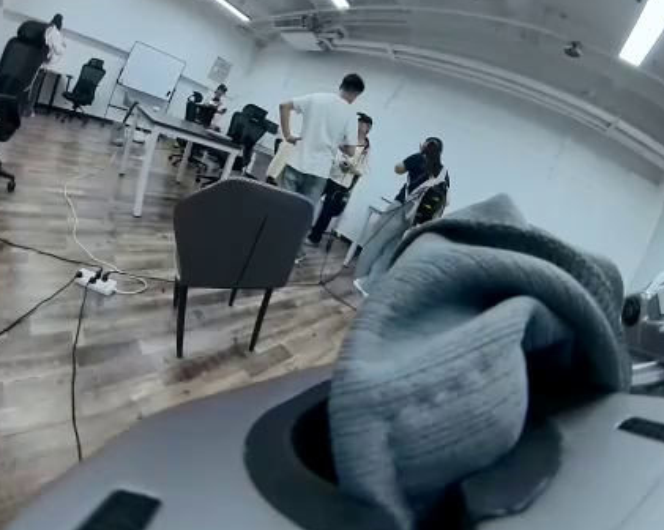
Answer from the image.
1. Please tell me the depth of the surface at column 587, row 226 as seen from the camera. (in meters)
1.62
2. From the camera's point of view, is the surface at column 568, row 169 or the surface at column 368, row 60 farther away?
surface at column 368, row 60
3. What's the distance between the surface at column 272, row 150 and the surface at column 568, row 169, in meters?
4.32
4. how much further is the surface at column 272, row 150 than the surface at column 242, row 333 from the cam
(in meters)
2.62
5. depth from camera for the surface at column 549, row 224
(in meters)
1.88
6. Is the separation between the surface at column 439, row 92 and the camera under 4 meters? True or false?
True
